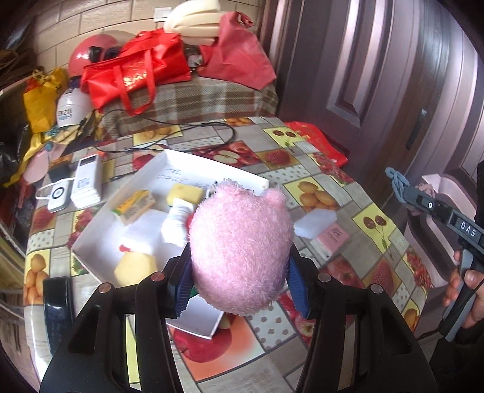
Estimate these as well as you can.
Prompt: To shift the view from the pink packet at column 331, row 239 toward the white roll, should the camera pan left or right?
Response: left

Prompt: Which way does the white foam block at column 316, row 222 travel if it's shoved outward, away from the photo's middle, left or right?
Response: right

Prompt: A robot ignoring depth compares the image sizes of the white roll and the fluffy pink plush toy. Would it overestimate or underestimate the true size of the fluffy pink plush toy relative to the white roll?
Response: overestimate

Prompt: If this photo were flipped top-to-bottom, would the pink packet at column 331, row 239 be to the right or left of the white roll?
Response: right

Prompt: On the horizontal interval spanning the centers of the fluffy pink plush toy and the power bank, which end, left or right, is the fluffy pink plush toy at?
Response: right

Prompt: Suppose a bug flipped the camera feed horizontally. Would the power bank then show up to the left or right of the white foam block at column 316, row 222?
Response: right

